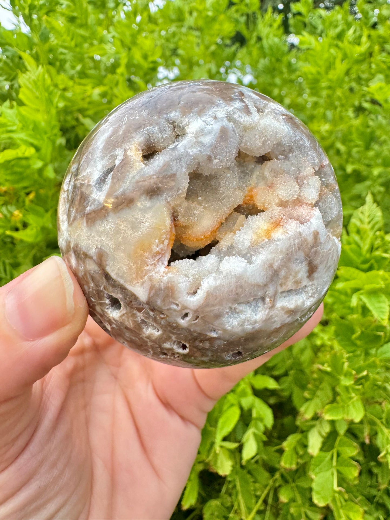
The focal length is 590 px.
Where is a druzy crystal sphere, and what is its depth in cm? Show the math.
Position in the image: (202, 224)
Opposite edges: (152, 89), (251, 357)
Size in pixels = sqrt((251 - 152)**2 + (357 - 89)**2) = 286 px
Actual size ~ 6.9 cm
Depth = focal length * actual size / size in pixels = 590 * 6.9 / 286 = 14.2 cm
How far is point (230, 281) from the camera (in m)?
0.14
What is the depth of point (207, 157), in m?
0.14
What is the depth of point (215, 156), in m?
0.14
